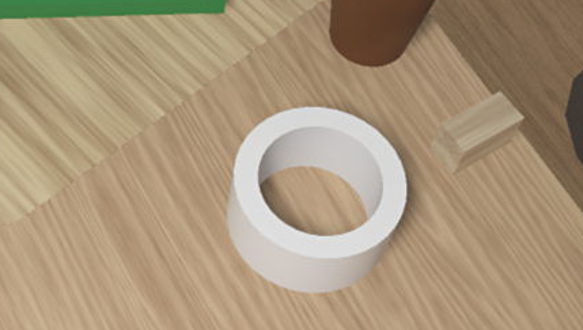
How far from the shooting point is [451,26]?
187.1 centimetres

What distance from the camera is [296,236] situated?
0.649 metres

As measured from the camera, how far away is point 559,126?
5.888ft

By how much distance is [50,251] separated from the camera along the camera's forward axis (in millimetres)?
675

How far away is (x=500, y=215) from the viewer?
2.401 feet

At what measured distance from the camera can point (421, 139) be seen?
29.69 inches

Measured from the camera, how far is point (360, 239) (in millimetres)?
654

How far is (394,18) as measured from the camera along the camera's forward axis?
721mm

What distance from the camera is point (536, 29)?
1.893 meters
